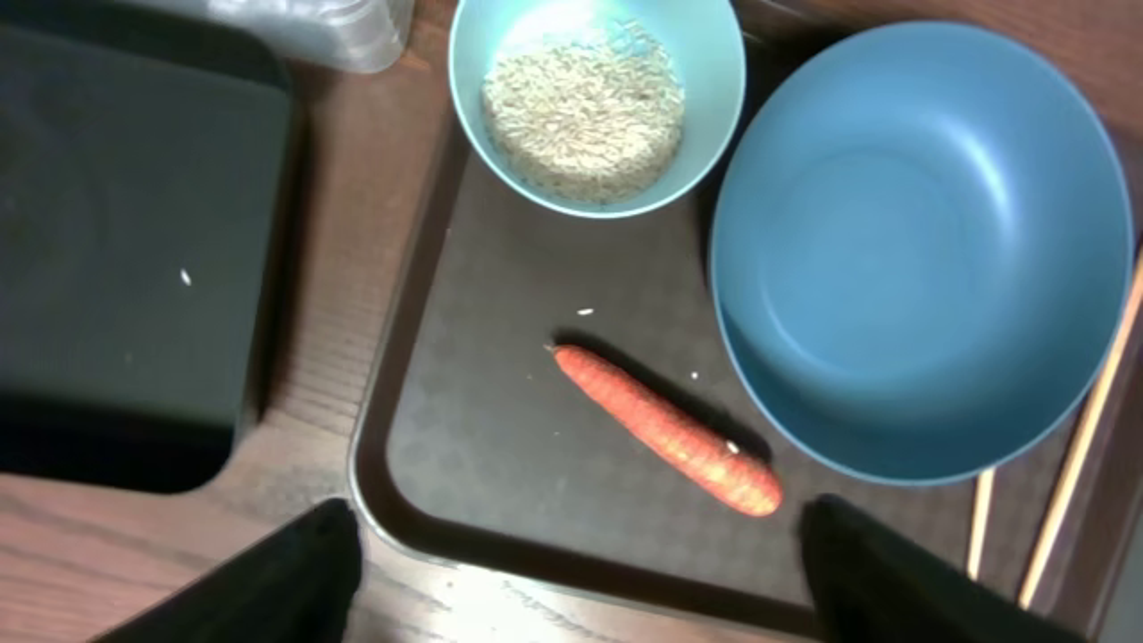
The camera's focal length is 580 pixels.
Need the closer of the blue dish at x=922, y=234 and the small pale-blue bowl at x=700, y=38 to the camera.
The small pale-blue bowl.
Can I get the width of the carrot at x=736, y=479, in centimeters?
I'd estimate 2.2 cm.
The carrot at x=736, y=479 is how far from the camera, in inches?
Around 10.6 in.
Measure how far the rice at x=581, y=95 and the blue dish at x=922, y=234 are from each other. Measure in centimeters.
It comes to 18.9 cm.
